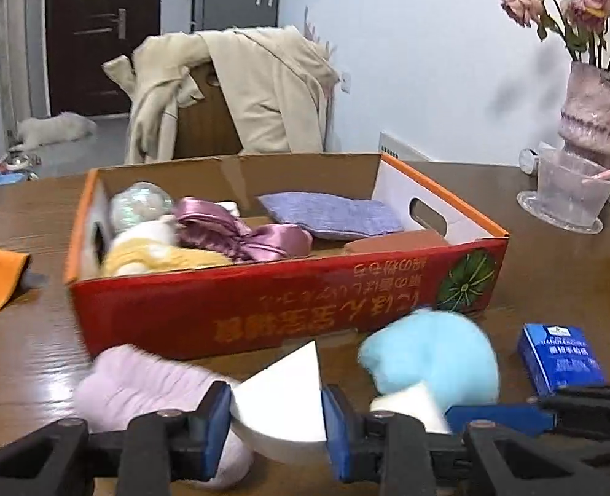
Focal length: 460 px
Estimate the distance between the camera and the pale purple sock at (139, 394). Roughly 21.3 centimetres.
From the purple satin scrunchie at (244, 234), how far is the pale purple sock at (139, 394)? It's about 20.3 centimetres.
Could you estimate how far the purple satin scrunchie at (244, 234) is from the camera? Depth: 39.4 centimetres.
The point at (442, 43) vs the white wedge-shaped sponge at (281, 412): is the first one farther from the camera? yes
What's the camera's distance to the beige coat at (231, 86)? Around 110.1 centimetres.
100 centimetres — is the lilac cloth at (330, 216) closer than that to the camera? yes
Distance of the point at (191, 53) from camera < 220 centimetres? yes
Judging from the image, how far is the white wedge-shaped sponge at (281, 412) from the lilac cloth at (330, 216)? 32.3 centimetres or so.
